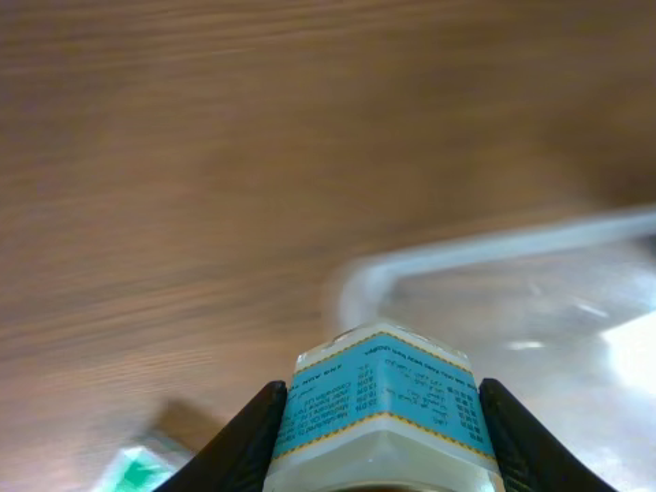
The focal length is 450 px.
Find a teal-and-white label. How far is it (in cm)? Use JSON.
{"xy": [381, 380], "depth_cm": 7.6}
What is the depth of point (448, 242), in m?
0.283
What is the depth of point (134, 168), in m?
0.264
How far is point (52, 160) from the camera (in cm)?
26.0
